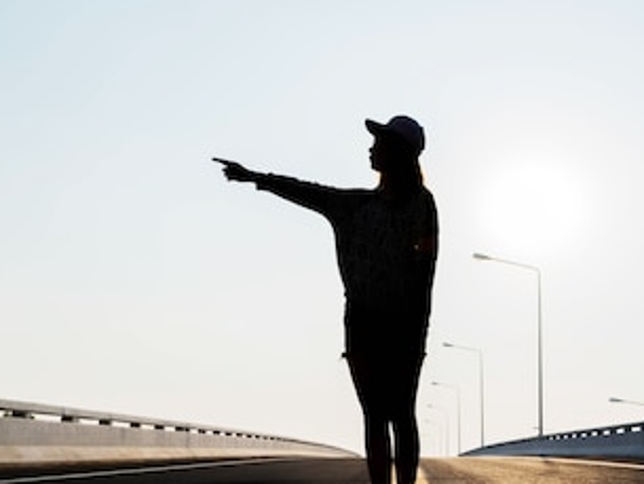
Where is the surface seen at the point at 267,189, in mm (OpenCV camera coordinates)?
(-297, -286, 5307)

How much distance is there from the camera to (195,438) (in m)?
25.7

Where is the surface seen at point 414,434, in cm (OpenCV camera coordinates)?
(49, 102, 504)

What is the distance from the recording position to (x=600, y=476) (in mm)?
10677

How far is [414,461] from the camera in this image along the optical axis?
5.07 m

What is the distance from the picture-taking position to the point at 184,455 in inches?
931

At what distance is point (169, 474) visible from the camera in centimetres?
1128

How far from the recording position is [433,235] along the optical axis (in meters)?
5.11

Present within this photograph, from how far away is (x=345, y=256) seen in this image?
5.08 meters

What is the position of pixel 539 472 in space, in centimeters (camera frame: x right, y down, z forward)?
(289, 306, 1257)

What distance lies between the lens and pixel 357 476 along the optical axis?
38.7ft

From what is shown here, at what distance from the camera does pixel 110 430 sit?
61.7 feet
